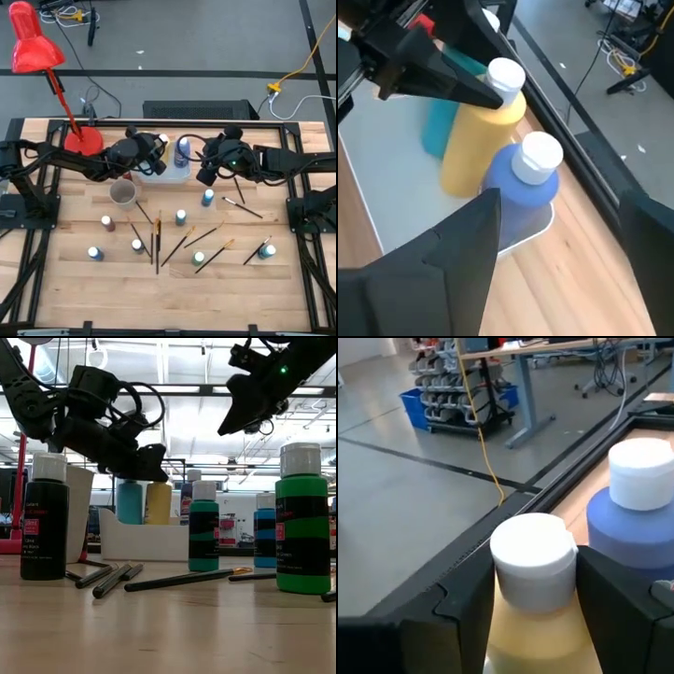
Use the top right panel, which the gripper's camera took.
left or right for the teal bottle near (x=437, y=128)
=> Left, judging by the image.
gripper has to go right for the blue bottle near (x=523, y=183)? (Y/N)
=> N.
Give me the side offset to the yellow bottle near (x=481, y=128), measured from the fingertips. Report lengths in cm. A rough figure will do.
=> 5 cm to the left or so.
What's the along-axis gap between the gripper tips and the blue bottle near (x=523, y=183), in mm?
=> That'd be 93 mm.
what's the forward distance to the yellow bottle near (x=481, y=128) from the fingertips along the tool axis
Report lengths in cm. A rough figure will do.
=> Looks like 14 cm.
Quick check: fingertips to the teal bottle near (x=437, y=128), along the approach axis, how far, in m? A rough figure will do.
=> Around 0.22 m to go.
